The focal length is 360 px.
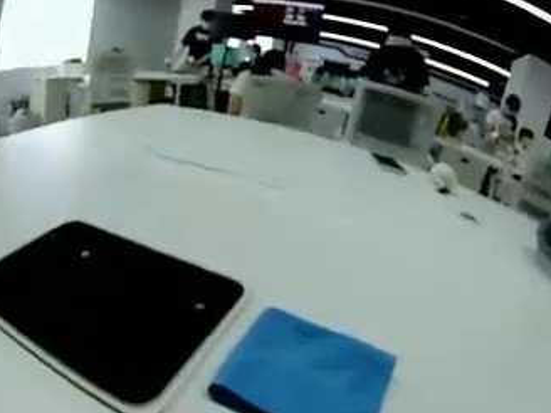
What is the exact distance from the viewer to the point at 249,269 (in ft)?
1.122

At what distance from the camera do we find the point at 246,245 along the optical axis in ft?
1.263

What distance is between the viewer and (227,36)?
379.3cm

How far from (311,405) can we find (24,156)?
69.8 centimetres

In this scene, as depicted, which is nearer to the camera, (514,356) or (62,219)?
(514,356)

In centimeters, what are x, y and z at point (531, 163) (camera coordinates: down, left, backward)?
(-47.8, -204.8, -231.9)

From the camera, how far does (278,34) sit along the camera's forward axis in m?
2.875

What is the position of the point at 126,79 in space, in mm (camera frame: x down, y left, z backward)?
(-1497, 1593, -3552)

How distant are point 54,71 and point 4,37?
1.036 metres

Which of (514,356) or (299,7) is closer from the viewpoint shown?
(514,356)

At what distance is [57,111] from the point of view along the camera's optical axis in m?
4.019

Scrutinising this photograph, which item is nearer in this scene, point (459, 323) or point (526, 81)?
point (459, 323)

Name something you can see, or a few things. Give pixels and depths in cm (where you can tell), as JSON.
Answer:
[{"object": "folded blue cloth", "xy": [308, 375], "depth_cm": 21.6}, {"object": "dark flat mirror", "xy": [106, 308]}, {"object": "big white table", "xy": [402, 299], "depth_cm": 34.8}]

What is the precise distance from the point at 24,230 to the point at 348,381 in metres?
0.372

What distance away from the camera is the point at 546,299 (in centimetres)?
44.3

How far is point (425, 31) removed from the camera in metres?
5.522

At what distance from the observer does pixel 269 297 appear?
305mm

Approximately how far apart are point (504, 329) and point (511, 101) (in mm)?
4172
